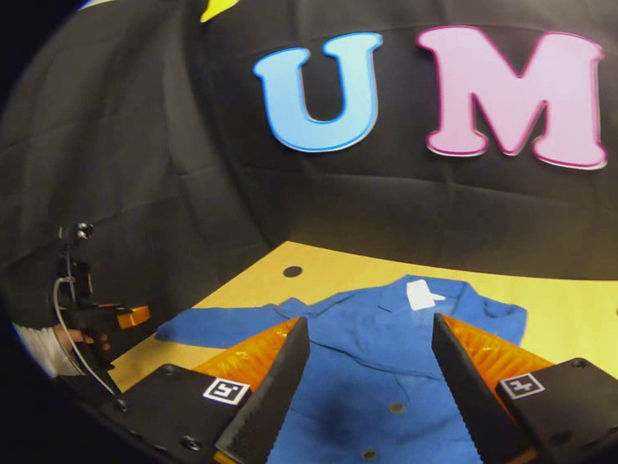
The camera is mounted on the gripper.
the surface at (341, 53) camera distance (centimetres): 42.7
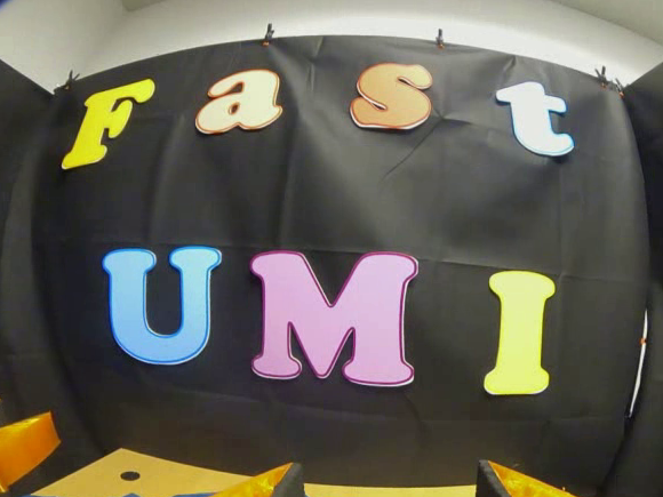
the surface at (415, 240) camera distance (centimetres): 75.6
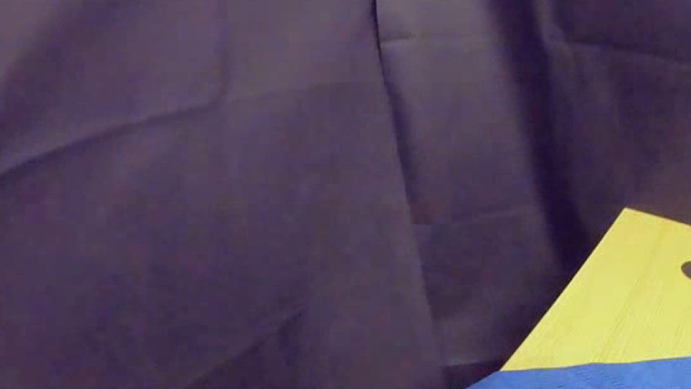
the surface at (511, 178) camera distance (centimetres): 62.7
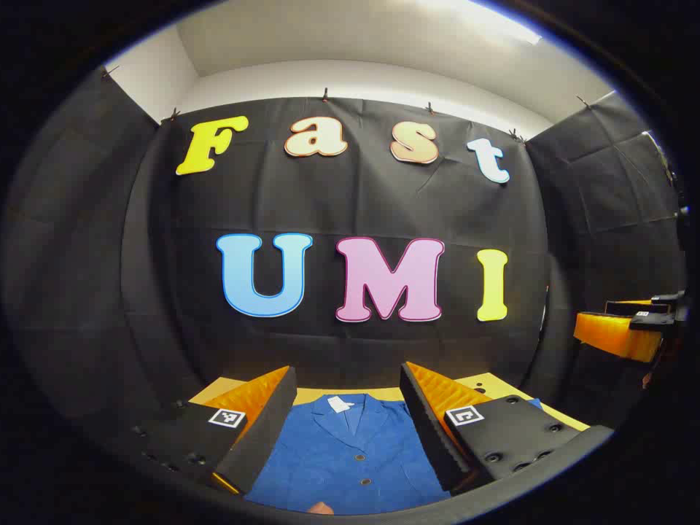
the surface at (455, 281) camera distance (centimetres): 79.0
